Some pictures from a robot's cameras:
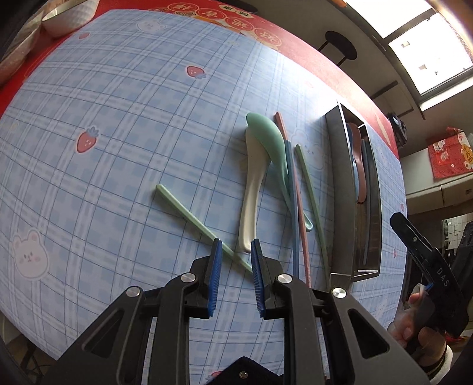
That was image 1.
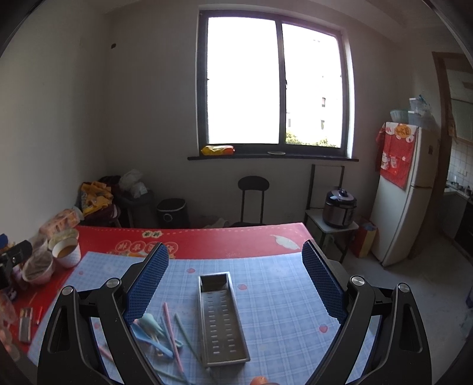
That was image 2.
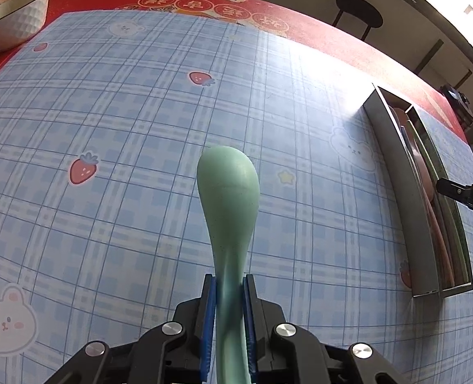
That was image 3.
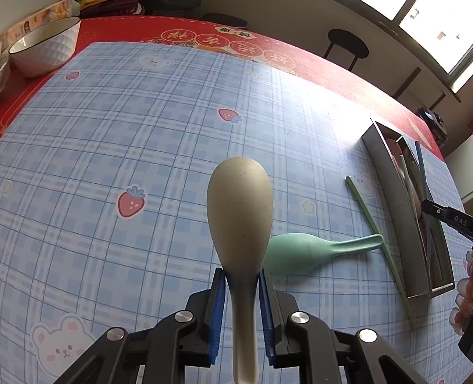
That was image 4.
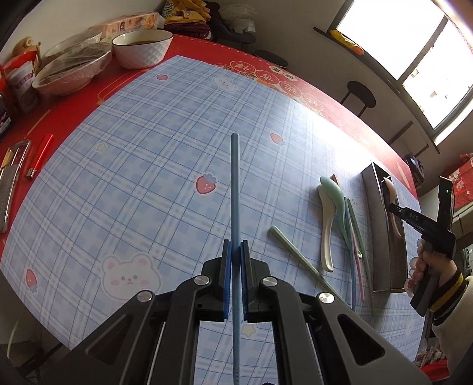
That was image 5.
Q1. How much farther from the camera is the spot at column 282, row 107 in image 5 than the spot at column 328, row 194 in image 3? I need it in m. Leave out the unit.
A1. 0.143

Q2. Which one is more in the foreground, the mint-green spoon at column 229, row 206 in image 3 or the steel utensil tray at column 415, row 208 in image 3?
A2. mint-green spoon

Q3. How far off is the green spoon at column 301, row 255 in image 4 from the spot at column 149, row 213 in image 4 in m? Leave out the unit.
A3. 0.134

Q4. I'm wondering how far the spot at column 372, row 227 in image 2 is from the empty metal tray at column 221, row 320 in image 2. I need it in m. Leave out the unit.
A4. 1.757

